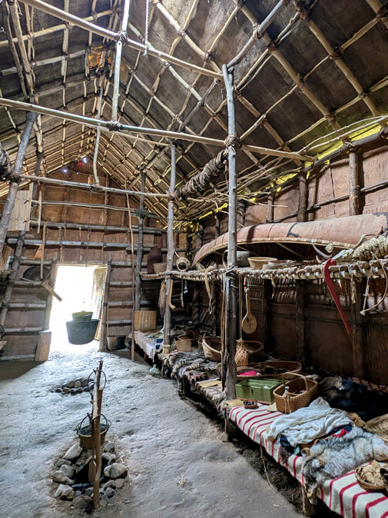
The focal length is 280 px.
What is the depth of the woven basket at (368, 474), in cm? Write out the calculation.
Edges: (373, 460), (373, 491)
Real span ≈ 26.4 cm
Span in the image = 491 - 460 = 31 px
Distance from the camera = focal length * real span / span in the image = 280 * 26.4 / 31 = 238.5 cm
